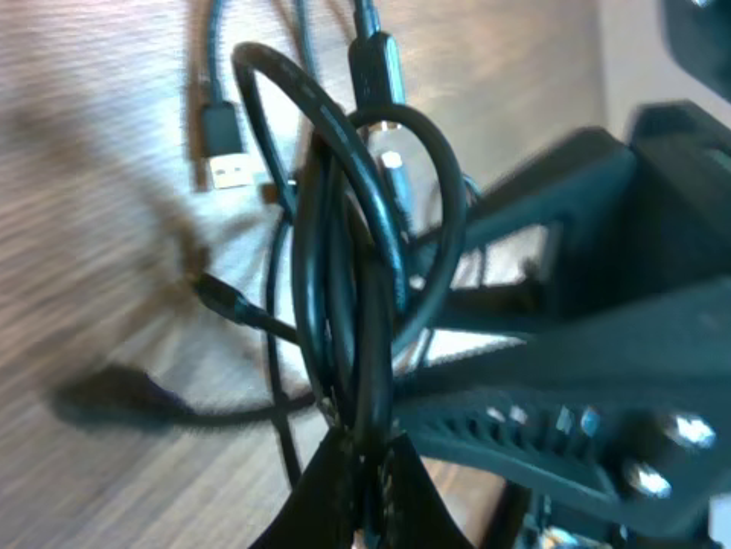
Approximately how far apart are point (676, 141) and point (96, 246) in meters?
0.168

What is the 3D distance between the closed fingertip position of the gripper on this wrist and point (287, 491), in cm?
15.7

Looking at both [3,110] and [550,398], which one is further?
[3,110]

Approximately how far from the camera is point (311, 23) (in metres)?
0.234

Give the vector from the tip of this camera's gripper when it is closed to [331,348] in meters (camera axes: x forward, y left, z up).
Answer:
(0.003, 0.007, 0.019)

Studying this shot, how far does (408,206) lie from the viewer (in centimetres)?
30.5

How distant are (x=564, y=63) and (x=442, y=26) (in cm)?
29.7

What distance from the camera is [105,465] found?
16.4 cm

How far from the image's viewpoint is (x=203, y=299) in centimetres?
18.9

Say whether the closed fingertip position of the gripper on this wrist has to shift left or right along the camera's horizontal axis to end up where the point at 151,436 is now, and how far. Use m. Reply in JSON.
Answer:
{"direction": "left", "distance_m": 0.076}

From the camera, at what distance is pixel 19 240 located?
0.466 ft

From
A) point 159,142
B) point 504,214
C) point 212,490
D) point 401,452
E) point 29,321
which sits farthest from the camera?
point 212,490

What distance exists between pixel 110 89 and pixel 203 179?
0.142ft

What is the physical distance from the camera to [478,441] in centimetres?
10.8

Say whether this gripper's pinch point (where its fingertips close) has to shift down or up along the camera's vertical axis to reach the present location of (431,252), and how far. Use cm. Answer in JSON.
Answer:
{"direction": "up", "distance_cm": 3.9}

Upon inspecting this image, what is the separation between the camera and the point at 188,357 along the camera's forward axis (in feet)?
0.614

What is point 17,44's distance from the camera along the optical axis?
5.53 inches

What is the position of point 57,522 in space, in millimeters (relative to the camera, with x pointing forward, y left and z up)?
(152, 96, -77)

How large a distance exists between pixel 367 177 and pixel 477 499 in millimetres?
384

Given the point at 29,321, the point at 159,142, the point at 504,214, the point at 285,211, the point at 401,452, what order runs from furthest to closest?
the point at 285,211, the point at 159,142, the point at 29,321, the point at 504,214, the point at 401,452

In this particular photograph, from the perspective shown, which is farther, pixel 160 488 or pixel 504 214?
pixel 160 488

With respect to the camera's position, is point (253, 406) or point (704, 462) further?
point (253, 406)

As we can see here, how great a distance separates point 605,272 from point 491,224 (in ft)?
0.127

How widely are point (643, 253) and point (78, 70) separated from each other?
0.559 feet

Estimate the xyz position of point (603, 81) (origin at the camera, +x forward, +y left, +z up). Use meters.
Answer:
(0.726, -0.354, 0.286)

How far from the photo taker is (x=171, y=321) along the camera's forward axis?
0.181 m

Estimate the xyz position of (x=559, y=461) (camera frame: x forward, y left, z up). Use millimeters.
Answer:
(111, -44, -42)
